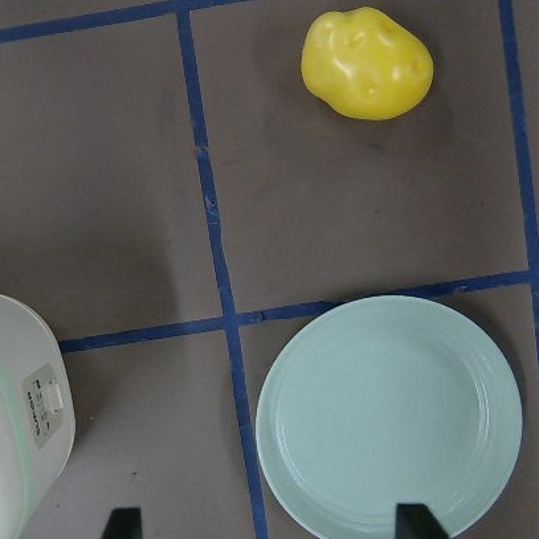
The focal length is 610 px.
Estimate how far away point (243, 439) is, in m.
0.492
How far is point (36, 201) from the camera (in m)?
0.472
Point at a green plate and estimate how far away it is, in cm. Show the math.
Pixel: (391, 404)
Edge pixels: (259, 459), (515, 387)
Apparent size = sqrt((515 - 259)^2 + (459 - 387)^2) = 266 px
Actual size ≈ 20.5 cm
Depth = focal length * actual size / apparent size = 610 * 20.5 / 266 = 47.0 cm
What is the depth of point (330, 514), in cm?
48.5
